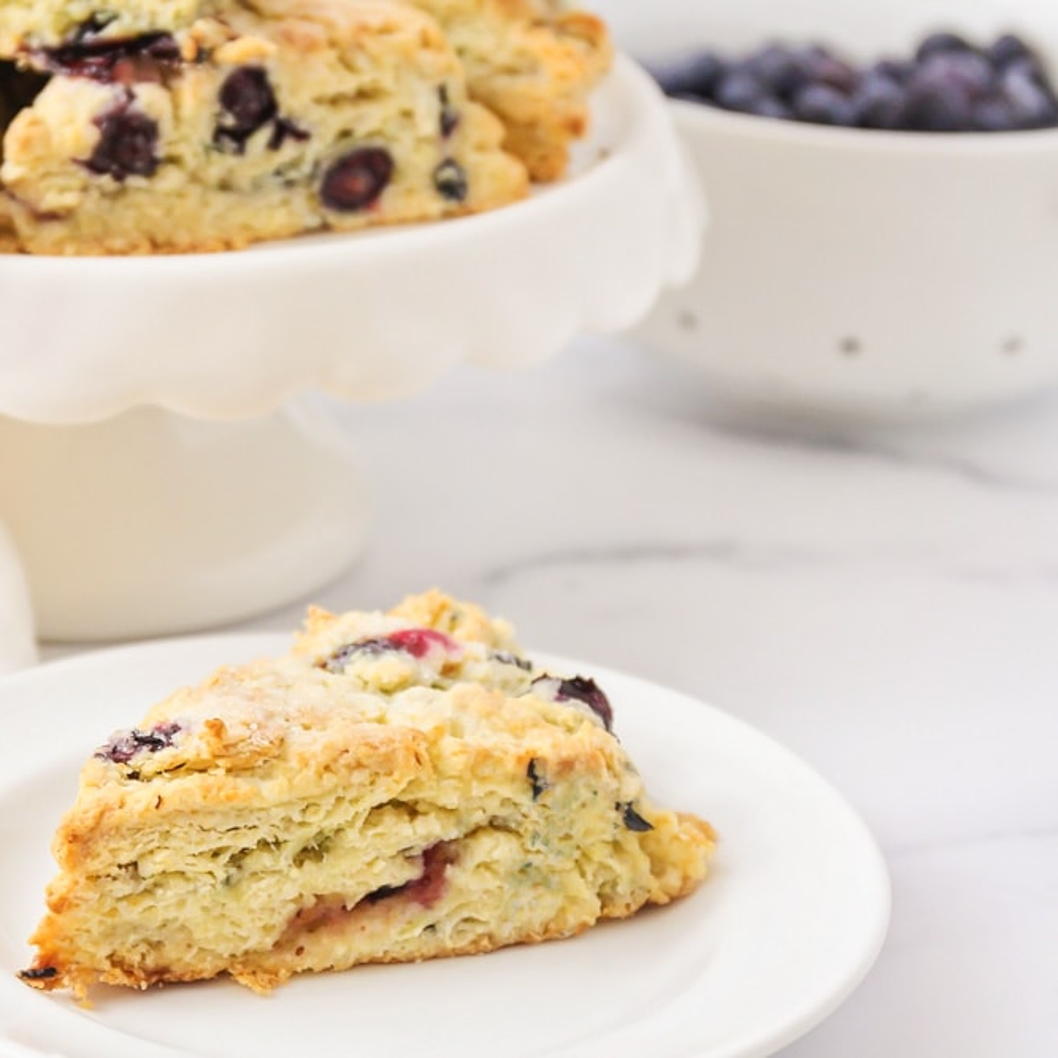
1. What's the z-distance of the blueberry scone at 357,816 from the camera?
51.5 cm.
